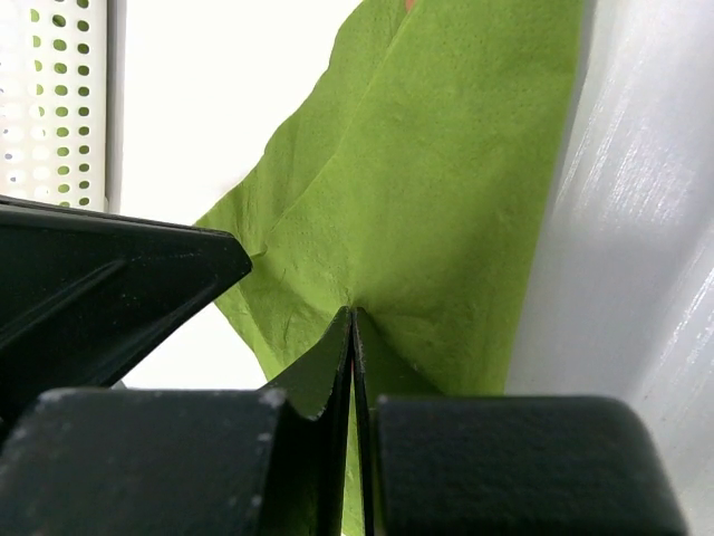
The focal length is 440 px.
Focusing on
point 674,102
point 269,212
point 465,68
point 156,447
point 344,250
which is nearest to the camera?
point 156,447

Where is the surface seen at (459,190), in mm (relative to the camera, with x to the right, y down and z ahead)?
(26, -20, 113)

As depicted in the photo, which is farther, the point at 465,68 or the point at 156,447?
the point at 465,68

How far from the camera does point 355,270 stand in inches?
5.66

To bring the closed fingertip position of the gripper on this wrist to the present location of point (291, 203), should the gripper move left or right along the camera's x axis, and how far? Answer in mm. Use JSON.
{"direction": "left", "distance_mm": 22}

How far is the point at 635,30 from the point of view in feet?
0.287

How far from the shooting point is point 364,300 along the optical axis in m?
0.142

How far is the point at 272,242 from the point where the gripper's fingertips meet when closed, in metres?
0.048

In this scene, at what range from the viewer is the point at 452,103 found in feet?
0.361

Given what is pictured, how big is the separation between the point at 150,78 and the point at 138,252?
5.92 inches

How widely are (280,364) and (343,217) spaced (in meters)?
0.069

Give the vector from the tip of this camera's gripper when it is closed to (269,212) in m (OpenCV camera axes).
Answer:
(-0.032, -0.040, 0.023)

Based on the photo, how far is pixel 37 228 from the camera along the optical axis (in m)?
0.105

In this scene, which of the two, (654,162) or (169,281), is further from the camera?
(169,281)

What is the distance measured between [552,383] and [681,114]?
6.6cm

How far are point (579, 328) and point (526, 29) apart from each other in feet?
0.229

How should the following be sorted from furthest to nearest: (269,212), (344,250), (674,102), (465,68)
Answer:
1. (269,212)
2. (344,250)
3. (465,68)
4. (674,102)

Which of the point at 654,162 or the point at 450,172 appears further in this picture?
the point at 450,172

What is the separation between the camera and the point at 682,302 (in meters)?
0.090

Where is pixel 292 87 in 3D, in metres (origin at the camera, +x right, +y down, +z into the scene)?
(-0.024, -0.065, 0.157)

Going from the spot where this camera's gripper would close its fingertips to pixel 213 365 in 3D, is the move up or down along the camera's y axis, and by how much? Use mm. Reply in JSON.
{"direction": "down", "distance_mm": 34}

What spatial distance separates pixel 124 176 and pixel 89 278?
0.591 ft

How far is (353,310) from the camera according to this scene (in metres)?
0.145

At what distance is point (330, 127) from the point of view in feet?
0.474

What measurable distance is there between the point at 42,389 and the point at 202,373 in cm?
13.2

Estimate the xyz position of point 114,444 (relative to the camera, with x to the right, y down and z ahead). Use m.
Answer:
(-0.018, 0.013, 0.032)

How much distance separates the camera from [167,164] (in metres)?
0.228
